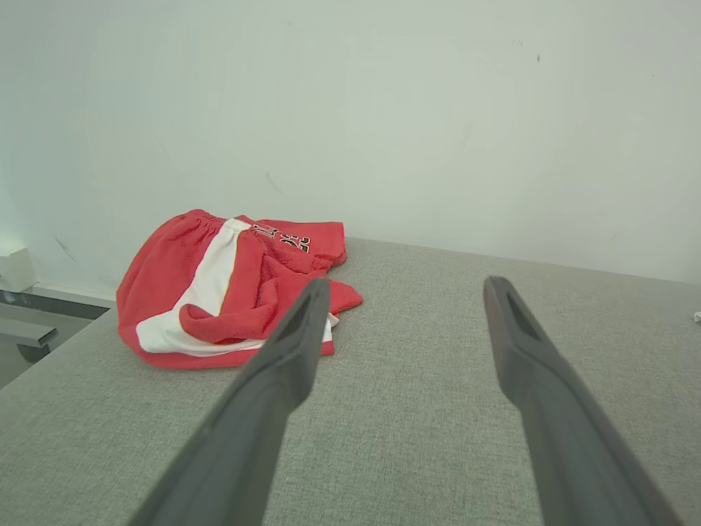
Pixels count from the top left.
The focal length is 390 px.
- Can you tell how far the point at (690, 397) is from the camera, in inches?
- 9.4 inches
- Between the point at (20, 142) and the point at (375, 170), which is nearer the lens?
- the point at (375, 170)
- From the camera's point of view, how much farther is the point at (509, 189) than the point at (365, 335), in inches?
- 10.7 inches
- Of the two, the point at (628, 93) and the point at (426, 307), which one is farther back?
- the point at (628, 93)
